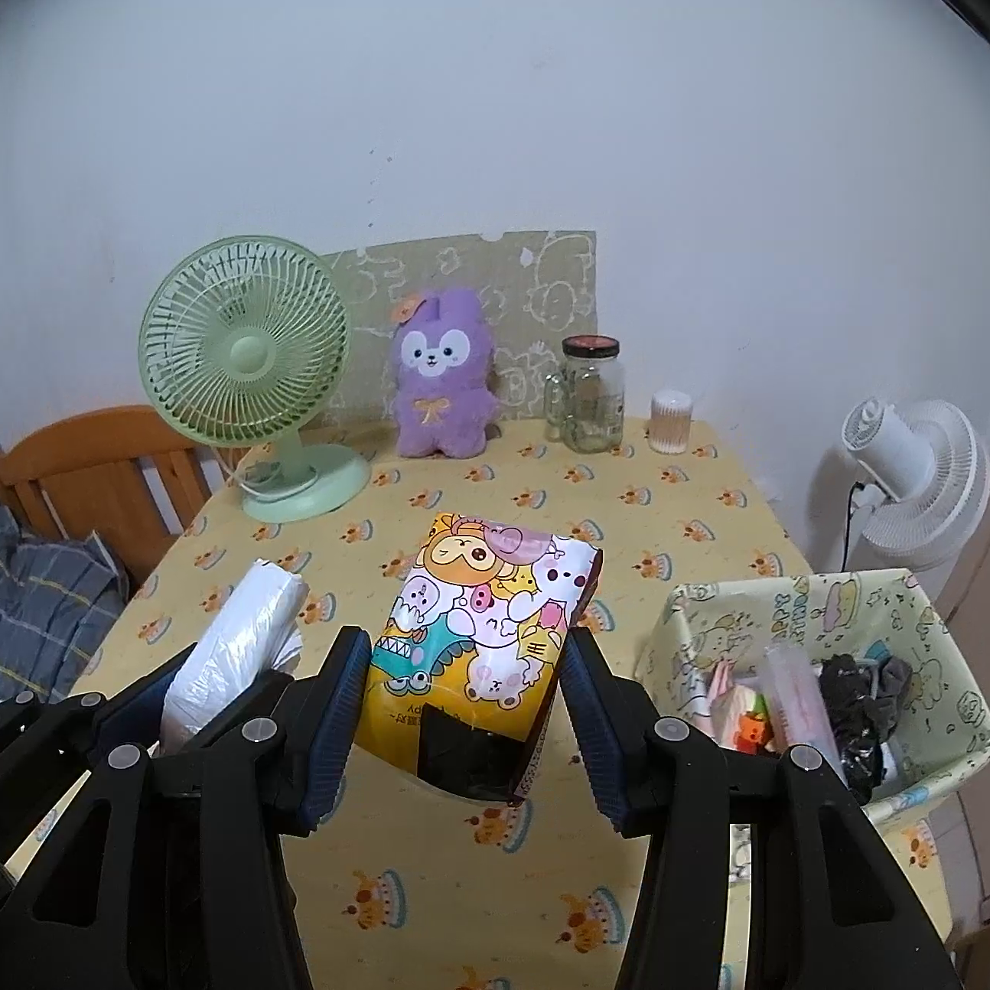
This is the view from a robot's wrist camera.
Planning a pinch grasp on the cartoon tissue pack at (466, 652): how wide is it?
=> roughly 4.5 centimeters
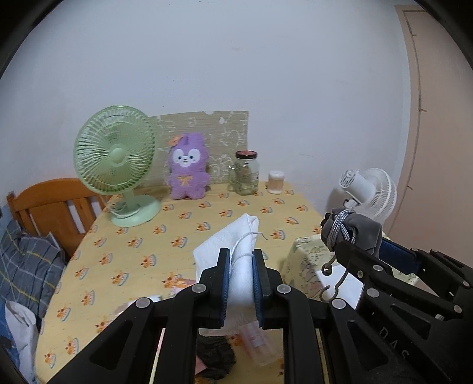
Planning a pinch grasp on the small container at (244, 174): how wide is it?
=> roughly 9.9 centimeters
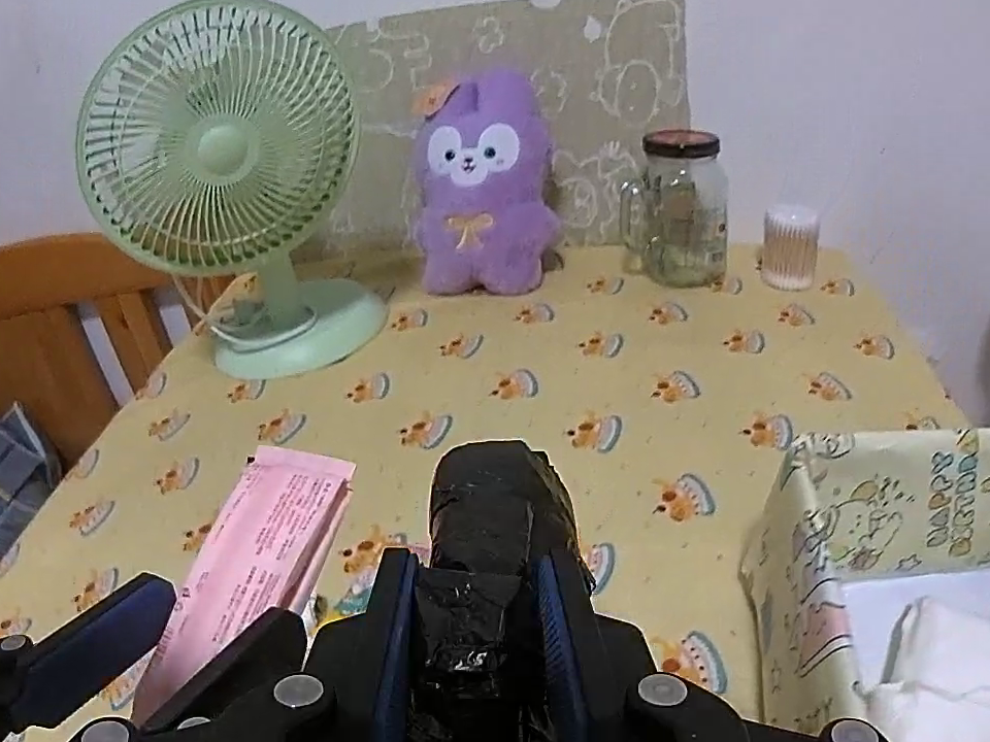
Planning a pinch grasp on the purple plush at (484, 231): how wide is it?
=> roughly 12.2 centimeters
